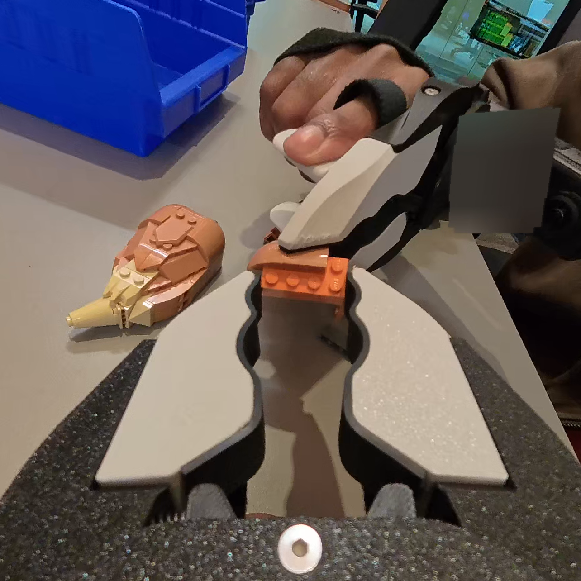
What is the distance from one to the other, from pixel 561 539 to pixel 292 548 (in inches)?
1.58

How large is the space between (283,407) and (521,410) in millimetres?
134

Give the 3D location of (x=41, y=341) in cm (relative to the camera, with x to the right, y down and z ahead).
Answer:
(-12.0, 2.5, 18.0)

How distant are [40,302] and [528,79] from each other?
431 millimetres

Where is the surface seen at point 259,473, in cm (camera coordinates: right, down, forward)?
(-1.4, 8.4, 16.5)

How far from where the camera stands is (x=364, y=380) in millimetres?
80

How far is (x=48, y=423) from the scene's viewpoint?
0.515 ft

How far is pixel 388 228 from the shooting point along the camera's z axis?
0.182 meters

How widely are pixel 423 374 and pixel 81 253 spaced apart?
8.41 inches

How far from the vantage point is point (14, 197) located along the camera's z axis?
0.784 feet

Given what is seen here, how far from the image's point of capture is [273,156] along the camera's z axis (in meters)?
0.369

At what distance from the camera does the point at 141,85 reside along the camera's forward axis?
25.7 cm

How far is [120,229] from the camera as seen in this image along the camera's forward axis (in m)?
0.245

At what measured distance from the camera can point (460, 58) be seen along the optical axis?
4201 millimetres

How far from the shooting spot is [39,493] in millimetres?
61

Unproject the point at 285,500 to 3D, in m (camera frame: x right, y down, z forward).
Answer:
(-0.002, 0.094, 0.160)
